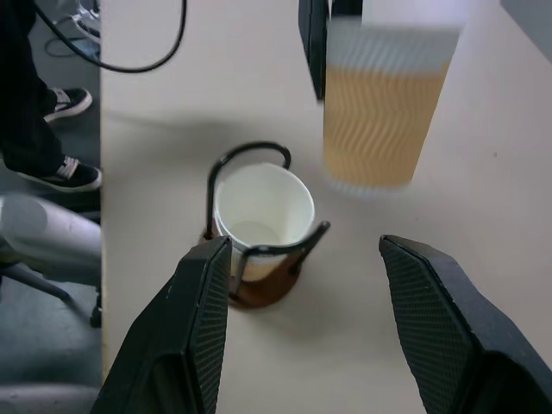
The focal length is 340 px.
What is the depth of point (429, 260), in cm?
7.8
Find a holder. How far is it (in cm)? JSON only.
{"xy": [263, 292], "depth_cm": 31.2}
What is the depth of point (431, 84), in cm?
15.8
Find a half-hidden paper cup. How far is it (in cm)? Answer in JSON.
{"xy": [385, 71], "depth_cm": 15.1}
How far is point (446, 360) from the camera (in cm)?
6.6
